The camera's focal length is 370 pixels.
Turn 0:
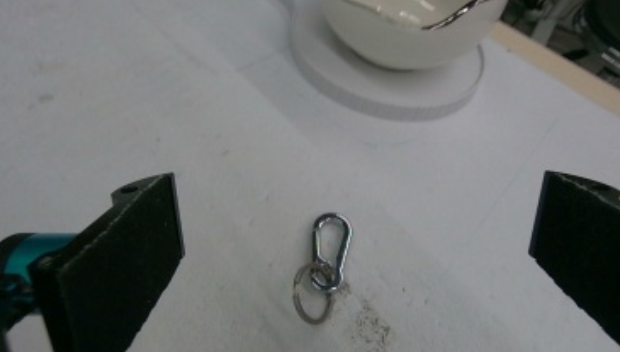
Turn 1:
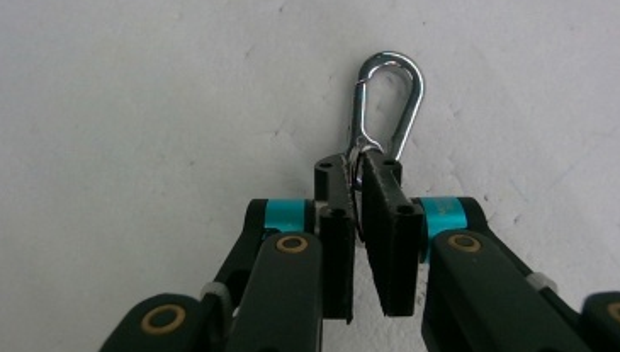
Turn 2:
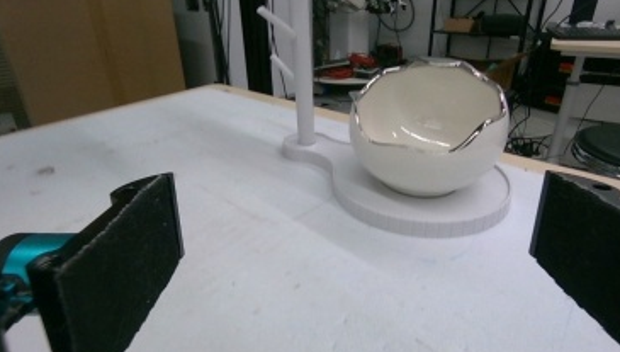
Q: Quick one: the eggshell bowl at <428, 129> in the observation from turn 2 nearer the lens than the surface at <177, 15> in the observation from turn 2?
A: yes
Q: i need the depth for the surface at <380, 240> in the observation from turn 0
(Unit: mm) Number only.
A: 217
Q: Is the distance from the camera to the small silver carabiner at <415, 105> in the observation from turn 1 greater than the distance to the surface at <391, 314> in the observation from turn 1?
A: yes
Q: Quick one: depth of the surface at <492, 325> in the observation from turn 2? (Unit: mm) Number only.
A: 217
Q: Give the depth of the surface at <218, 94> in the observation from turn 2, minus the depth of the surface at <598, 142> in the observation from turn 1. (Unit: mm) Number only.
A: 577
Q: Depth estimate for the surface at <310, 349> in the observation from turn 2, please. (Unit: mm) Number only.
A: 208
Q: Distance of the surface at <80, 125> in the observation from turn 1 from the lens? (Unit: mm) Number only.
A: 112
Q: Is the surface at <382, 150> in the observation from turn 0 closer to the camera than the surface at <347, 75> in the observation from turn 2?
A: yes
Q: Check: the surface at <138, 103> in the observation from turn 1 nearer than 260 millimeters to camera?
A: yes
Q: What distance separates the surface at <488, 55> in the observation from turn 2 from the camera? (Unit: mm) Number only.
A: 2910
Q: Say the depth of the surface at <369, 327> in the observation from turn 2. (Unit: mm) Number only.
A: 220
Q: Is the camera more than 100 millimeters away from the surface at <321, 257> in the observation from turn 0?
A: yes
